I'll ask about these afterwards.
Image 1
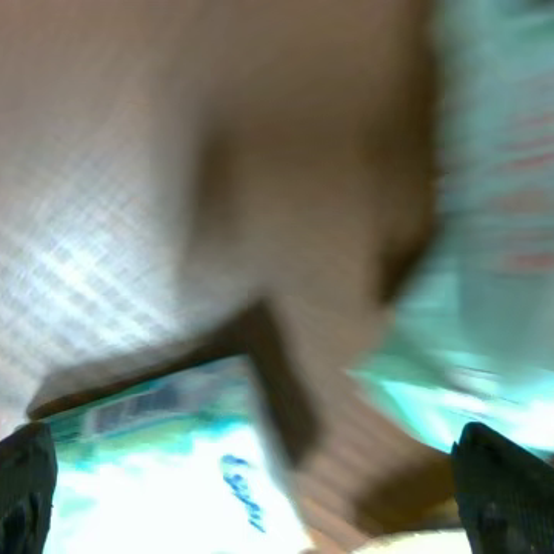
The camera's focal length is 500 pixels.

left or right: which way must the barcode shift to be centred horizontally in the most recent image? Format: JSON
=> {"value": "right"}
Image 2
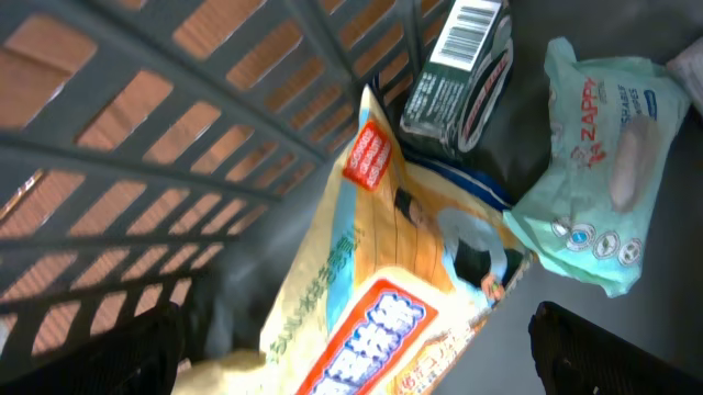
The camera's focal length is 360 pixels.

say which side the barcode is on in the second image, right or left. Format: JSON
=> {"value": "right"}
